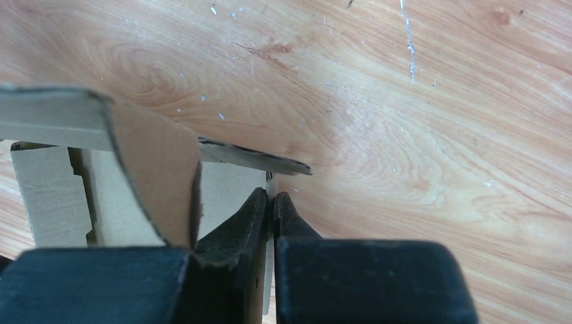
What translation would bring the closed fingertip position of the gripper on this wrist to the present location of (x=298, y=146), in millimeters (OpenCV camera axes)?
(15, -26, 15)

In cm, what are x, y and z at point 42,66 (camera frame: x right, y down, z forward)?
(-13.9, -5.4, 16.5)

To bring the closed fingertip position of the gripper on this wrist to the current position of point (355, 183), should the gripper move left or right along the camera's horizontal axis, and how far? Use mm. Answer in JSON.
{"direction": "right", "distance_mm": 48}

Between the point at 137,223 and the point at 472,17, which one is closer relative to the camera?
the point at 472,17

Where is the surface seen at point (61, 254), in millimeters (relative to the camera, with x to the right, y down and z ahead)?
(-26, 11, 34)

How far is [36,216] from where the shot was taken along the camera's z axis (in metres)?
0.177

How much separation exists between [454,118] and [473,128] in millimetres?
11

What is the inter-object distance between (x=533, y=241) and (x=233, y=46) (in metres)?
0.203

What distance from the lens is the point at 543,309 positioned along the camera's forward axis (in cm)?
17.8

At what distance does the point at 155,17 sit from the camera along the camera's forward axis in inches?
5.99

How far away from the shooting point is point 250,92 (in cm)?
15.8

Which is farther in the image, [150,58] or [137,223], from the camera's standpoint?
[137,223]

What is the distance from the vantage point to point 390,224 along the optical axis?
0.172m

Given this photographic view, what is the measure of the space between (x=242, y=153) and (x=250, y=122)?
1.8 centimetres

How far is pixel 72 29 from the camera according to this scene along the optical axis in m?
0.158

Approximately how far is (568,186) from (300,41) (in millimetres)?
165

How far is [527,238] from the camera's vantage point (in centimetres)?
16.6

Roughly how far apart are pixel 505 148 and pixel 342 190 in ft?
0.292

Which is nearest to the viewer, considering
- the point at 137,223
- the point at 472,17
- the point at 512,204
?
the point at 472,17

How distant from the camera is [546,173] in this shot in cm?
15.5

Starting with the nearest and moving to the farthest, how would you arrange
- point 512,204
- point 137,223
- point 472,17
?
1. point 472,17
2. point 512,204
3. point 137,223

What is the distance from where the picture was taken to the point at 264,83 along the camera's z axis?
15.6 centimetres

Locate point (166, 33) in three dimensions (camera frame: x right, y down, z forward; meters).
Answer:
(-0.062, -0.068, 0.154)

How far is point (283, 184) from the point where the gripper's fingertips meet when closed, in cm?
2.3

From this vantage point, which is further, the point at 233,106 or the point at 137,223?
the point at 137,223

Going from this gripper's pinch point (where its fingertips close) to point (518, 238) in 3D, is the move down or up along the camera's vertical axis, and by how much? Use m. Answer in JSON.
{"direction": "down", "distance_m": 0.028}

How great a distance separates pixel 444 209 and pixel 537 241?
0.190ft
